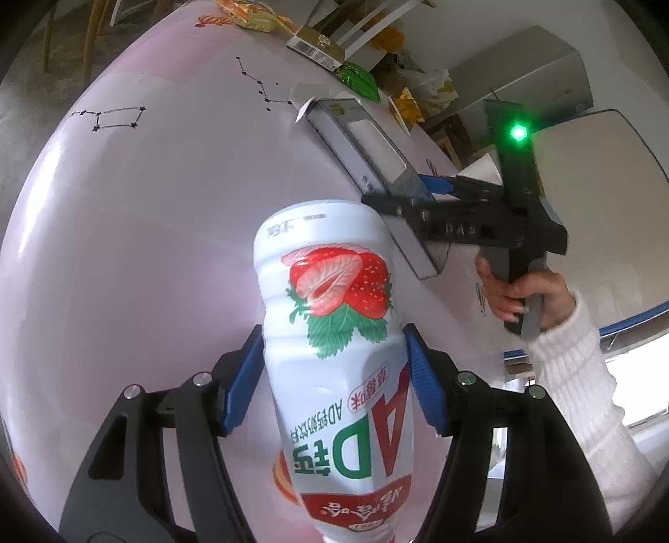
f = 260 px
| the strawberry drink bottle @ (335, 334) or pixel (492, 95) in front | The strawberry drink bottle @ (335, 334). |
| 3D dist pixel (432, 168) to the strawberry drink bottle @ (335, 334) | 37.3 centimetres. |
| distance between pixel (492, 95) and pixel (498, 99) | 5.4 centimetres. |
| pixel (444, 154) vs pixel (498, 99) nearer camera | Pixel (444, 154). |
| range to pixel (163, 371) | 8.6 centimetres. |
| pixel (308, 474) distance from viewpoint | 7.5 centimetres. |
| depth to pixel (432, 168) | 37.2 centimetres. |
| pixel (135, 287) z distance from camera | 8.7 centimetres. |
